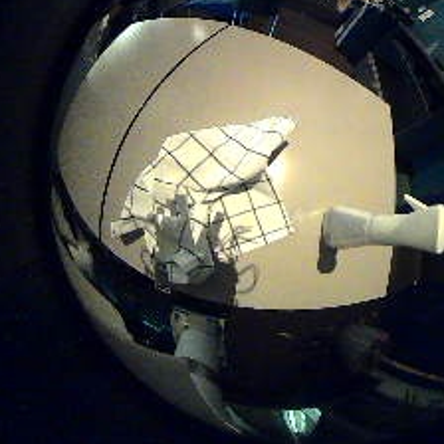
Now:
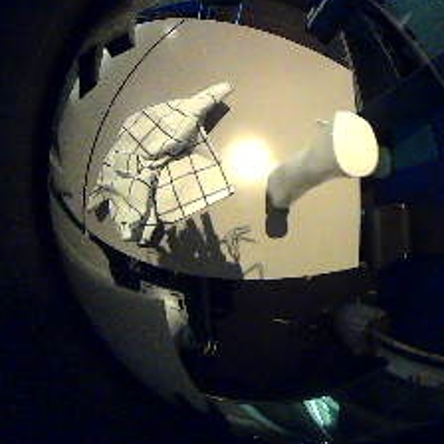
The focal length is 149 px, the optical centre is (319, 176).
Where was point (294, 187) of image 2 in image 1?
[371, 241]
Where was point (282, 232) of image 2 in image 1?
[330, 268]
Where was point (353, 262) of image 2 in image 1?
[381, 293]
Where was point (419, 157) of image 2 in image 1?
[437, 188]
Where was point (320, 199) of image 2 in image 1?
hidden
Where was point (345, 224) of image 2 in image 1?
[380, 260]
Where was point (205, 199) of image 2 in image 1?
[264, 237]
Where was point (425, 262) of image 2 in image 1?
[431, 290]
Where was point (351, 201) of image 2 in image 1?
hidden
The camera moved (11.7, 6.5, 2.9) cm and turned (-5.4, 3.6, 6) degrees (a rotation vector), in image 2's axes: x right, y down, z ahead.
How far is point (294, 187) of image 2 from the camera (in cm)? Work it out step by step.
Match in image 1: (371, 241)
Lens distortion: too large to triangulate
Estimated depth ≈ 21.2 cm
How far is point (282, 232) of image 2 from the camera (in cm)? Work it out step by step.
Match in image 1: (330, 268)
Lens distortion: too large to triangulate
Estimated depth ≈ 32.9 cm
